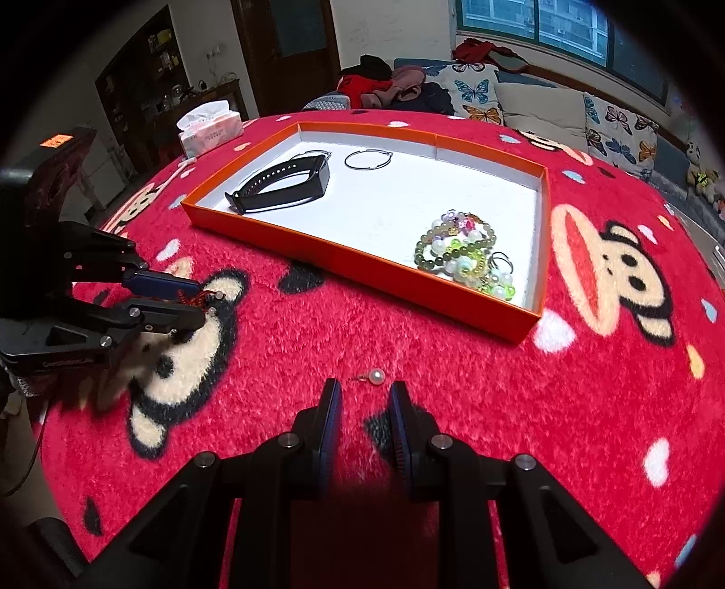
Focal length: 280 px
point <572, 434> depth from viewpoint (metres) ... 0.100
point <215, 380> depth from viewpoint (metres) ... 0.136
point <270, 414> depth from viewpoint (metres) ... 0.123
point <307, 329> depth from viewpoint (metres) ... 0.153
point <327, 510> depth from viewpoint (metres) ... 0.096
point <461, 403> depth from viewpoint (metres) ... 0.122
